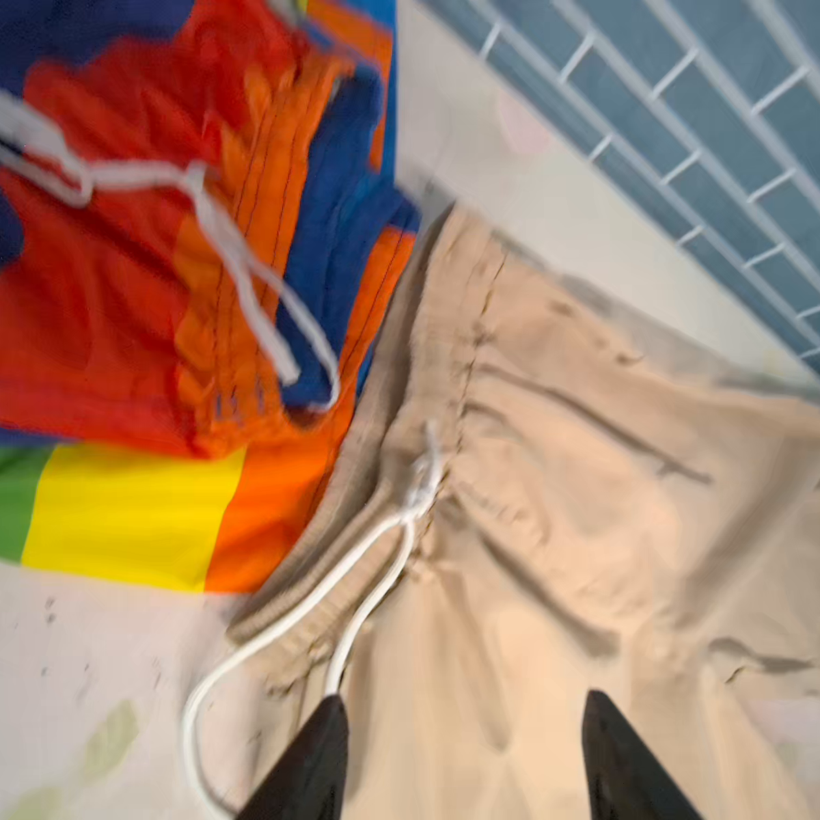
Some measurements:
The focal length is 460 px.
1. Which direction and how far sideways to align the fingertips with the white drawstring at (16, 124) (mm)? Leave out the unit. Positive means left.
+167
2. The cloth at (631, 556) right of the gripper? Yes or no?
Yes
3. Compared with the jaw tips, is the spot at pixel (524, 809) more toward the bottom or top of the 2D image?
Bottom
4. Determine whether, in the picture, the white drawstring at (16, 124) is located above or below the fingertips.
Above
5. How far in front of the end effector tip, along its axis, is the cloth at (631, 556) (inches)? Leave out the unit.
8.7
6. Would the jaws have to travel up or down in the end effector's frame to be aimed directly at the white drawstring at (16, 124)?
up
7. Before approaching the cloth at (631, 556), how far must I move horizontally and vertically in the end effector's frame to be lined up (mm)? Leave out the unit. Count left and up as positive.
(-135, -149)
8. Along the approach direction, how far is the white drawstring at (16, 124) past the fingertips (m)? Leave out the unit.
0.148
